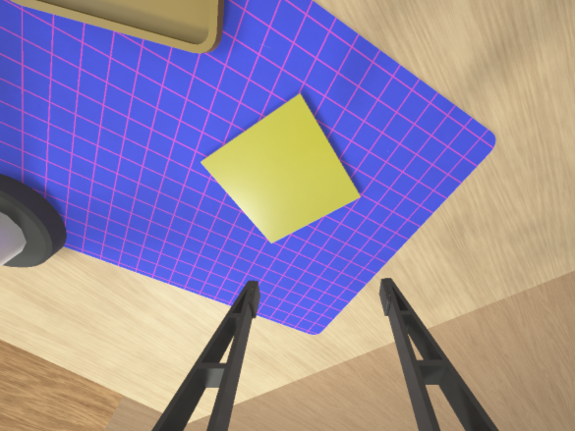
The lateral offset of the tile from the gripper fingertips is 27 millimetres to the left.
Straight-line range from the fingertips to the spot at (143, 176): 176 millimetres.
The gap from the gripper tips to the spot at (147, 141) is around 173 millimetres.
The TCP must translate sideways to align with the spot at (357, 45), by 25 millimetres to the right.
